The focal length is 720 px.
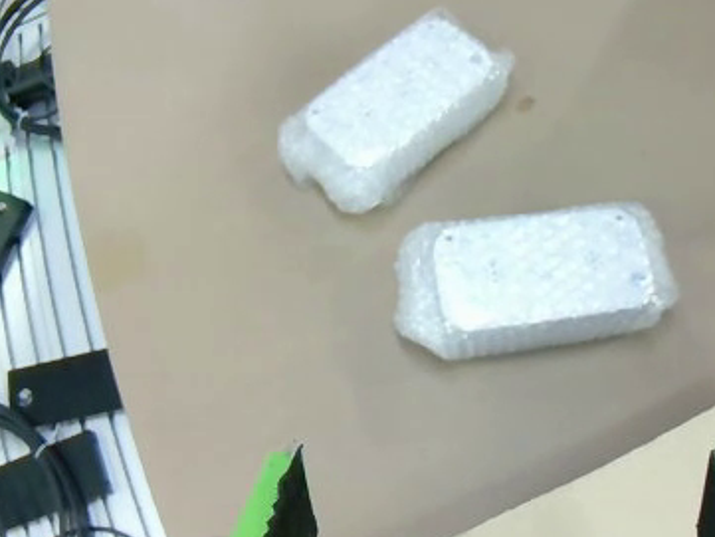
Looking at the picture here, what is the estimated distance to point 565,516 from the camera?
310mm

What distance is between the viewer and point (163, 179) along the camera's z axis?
54.5 centimetres

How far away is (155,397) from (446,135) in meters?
0.272

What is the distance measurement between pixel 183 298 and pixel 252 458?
0.125 m

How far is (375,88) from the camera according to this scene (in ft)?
1.619

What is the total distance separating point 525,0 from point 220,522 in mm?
478

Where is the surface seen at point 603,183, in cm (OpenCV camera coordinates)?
(18.0, -6.3, 50.5)

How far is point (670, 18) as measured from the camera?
56.2 centimetres

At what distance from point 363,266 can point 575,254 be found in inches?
5.79

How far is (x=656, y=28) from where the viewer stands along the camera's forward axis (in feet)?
1.831

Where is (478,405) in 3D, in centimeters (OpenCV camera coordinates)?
(7.6, 8.8, 45.2)

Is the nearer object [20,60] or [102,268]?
[102,268]

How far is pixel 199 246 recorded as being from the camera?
0.518m

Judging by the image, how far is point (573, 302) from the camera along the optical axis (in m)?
0.418

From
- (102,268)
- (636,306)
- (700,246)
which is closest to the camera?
(636,306)

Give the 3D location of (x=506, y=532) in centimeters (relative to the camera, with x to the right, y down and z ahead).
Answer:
(6.5, 12.1, 31.0)

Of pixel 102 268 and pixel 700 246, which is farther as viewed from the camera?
pixel 102 268

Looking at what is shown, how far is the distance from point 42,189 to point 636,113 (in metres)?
0.600

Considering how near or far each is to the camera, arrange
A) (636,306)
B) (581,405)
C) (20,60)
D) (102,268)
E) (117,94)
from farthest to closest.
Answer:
1. (20,60)
2. (117,94)
3. (102,268)
4. (581,405)
5. (636,306)

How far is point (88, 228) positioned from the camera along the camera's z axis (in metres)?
0.535

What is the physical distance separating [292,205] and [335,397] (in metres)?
0.146

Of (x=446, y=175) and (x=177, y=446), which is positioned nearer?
(x=177, y=446)

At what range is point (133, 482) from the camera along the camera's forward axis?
0.600 meters
